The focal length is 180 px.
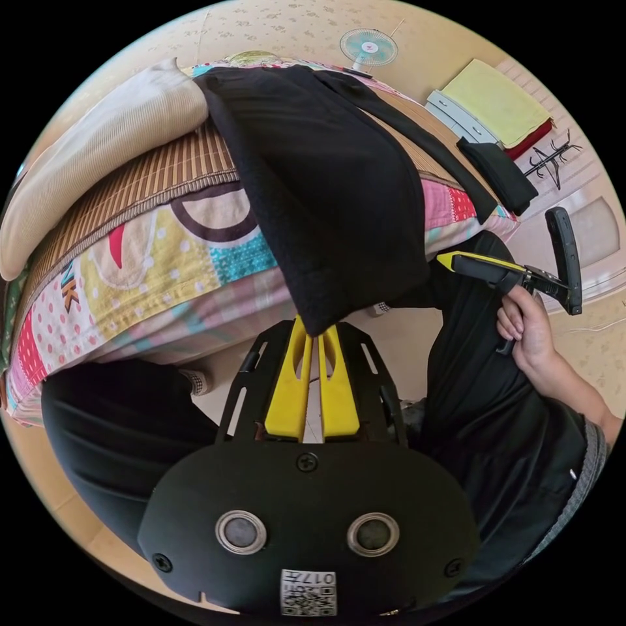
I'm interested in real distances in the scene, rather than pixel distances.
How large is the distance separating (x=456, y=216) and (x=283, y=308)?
1.146 ft

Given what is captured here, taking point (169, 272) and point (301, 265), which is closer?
point (301, 265)

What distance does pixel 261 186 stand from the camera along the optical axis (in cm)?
7.4

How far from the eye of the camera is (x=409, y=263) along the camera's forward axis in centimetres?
19.2

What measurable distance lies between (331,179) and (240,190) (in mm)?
86

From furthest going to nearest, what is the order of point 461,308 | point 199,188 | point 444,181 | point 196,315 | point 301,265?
point 461,308 → point 444,181 → point 196,315 → point 199,188 → point 301,265

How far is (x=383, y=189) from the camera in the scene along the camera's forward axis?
167 millimetres

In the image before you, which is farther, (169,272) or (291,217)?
(169,272)

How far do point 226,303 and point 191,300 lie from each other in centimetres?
3.9

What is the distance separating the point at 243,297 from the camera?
0.585 ft

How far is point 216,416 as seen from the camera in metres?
0.665

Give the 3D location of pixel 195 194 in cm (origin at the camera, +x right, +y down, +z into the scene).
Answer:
(-9.8, -10.2, 11.1)

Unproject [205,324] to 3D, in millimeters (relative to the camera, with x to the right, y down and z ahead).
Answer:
(-123, 6, 185)

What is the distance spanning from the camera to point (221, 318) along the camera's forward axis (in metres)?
0.189

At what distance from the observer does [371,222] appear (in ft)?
0.549

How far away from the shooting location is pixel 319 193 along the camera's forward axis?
146mm

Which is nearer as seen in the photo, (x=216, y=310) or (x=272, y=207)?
(x=272, y=207)

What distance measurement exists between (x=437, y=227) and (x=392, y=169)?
0.413ft

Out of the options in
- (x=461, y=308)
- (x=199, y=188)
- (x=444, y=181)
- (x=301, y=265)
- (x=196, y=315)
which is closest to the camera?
(x=301, y=265)

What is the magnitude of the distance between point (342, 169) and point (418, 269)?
145 mm

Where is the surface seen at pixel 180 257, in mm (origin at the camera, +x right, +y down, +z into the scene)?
(-107, -49, 118)

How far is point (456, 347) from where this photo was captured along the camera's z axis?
27.7 centimetres
